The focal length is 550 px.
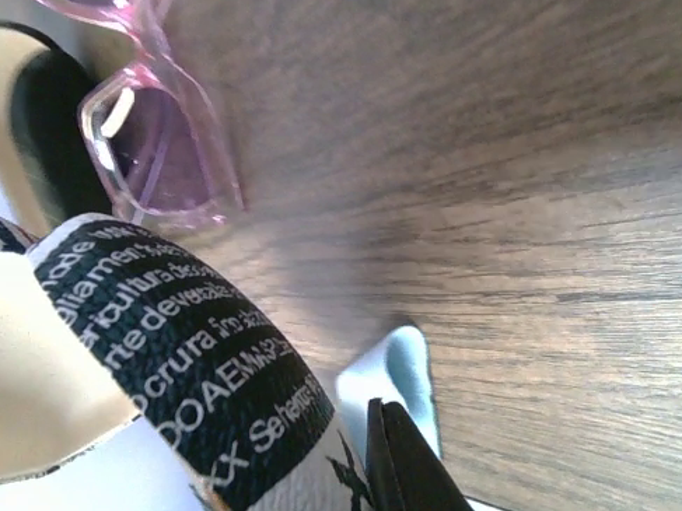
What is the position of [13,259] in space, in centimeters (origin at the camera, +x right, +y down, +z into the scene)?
(-5.6, 0.1, 9.2)

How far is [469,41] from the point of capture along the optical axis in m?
0.10

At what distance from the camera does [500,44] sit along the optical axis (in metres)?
0.10

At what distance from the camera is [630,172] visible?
0.305 ft

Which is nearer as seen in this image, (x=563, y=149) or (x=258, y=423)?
(x=258, y=423)

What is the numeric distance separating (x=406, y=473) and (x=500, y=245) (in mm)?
68

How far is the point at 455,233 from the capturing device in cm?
13.2

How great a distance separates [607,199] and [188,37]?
0.467ft

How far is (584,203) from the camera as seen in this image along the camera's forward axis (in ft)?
0.34

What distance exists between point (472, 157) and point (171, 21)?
0.12 meters

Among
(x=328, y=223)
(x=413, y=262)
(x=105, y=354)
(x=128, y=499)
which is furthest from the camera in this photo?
(x=128, y=499)

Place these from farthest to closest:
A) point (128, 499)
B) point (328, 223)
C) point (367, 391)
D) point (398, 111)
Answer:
point (128, 499)
point (367, 391)
point (328, 223)
point (398, 111)

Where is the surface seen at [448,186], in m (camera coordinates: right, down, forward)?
(0.025, -0.016, 0.126)

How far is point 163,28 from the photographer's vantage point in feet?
0.62

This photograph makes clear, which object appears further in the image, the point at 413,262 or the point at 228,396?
the point at 413,262

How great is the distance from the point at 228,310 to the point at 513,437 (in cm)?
11.5

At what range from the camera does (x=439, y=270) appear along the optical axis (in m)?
0.14

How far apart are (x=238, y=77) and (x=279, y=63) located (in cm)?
2.4

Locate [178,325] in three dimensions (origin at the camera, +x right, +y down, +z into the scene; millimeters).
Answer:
(-19, 8, 65)

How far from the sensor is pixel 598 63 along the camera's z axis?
3.45 inches

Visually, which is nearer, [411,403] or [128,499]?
[411,403]

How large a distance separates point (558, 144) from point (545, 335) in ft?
0.16

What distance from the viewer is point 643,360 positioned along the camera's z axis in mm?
110
